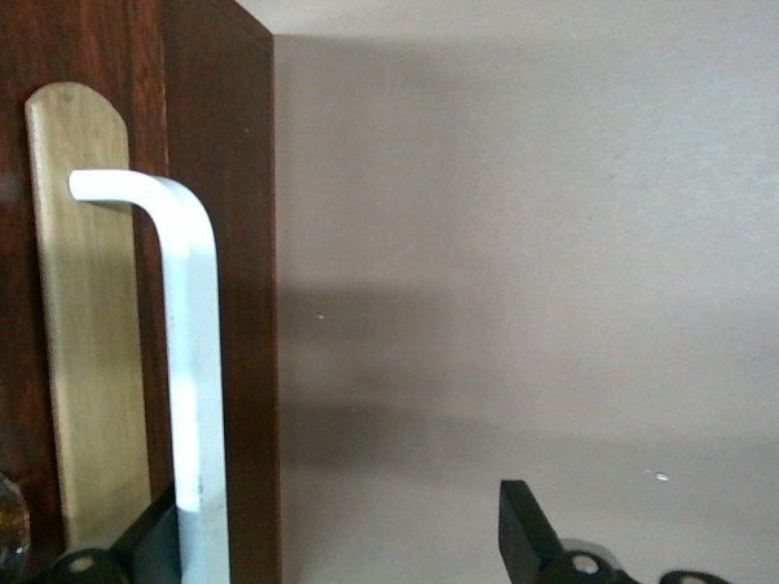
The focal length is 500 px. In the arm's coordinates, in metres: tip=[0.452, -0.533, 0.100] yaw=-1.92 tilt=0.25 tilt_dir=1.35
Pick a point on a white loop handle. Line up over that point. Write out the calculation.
White loop handle: pixel (192, 390)
Going straight down, the gripper lands at: (415, 406)
Error right in the picture ≈ -0.024 m
Error up in the picture ≈ 0.051 m
Picture right, in the arm's axes = (cos(yaw), sin(yaw)) = (cos(-1.92), sin(-1.92)) = (-0.342, -0.940)
Picture up, in the arm's axes = (-sin(yaw), cos(yaw)) = (0.940, -0.342)
Move = error right × picture right + error up × picture up = -0.024 × (-0.342, -0.940) + 0.051 × (0.940, -0.342) = (0.056, 0.005) m
Goal = tip + move = (0.452, -0.533) + (0.056, 0.005) = (0.508, -0.528) m
Distance to move = √(0.056² + 0.005²) = 0.056 m
Already lined up (within 0.02 m)? 0.056 ≥ 0.02, so no
